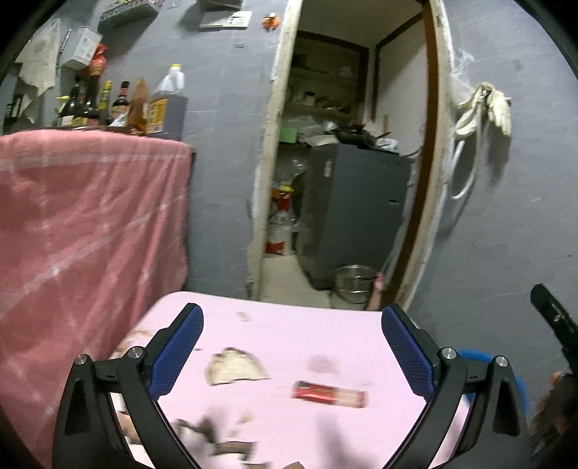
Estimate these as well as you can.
<question>At what distance from the camera does pixel [272, 264] appear?</question>
<answer>Approximately 156.0 centimeters.</answer>
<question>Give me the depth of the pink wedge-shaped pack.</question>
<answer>I can't tell, because I don't see any pink wedge-shaped pack.</answer>
<question>Where in the image do you see the red snack wrapper, and how far from the camera (in cm)?</question>
<answer>[329, 394], 20.0 centimeters</answer>
<question>At which pixel can you see a grey cabinet, and how far away, in cm?</question>
<answer>[354, 209], 115.0 centimeters</answer>
<question>Who's closer to the camera, pixel [355, 165] or pixel [400, 397]?</question>
<answer>Pixel [400, 397] is nearer the lens.</answer>
<question>Locate a pink table and estimate the distance from the camera (cm).</question>
<answer>[343, 336], 30.9 centimeters</answer>
